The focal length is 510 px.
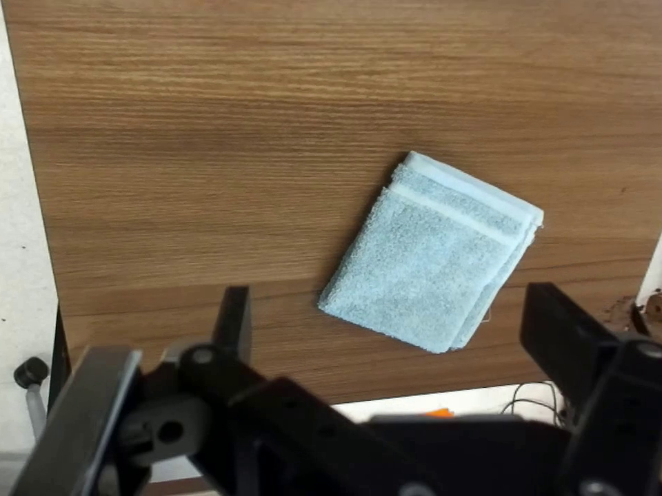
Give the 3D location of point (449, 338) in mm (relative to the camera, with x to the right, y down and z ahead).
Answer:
(129, 99, 556)

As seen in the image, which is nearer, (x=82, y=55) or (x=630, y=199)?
(x=82, y=55)

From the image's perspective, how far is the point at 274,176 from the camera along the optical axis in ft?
1.460

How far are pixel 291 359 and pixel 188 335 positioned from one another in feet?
0.370

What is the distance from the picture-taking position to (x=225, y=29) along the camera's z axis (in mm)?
386

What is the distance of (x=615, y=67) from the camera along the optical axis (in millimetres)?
473

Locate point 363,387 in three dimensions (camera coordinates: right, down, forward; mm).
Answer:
(37, 160, 580)

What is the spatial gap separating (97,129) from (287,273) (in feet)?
0.690

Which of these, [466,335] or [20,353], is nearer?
[466,335]

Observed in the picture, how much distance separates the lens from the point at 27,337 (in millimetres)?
1211

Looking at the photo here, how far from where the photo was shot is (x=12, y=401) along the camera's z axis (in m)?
1.272

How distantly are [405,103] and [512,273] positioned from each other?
22.8cm

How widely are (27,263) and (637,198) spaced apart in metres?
1.180

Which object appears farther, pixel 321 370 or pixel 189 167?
pixel 321 370

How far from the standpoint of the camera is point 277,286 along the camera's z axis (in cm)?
49.6

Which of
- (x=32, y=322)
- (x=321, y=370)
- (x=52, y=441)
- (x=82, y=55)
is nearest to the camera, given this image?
(x=52, y=441)

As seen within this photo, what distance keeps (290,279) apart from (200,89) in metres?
0.196

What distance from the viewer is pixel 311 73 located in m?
0.415

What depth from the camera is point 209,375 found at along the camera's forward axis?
0.349 feet

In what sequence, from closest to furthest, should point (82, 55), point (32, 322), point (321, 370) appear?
point (82, 55), point (321, 370), point (32, 322)

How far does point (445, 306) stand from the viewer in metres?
0.536

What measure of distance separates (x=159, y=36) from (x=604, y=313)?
556mm

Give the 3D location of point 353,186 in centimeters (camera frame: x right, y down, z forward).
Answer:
(2.0, -5.7, 46.7)
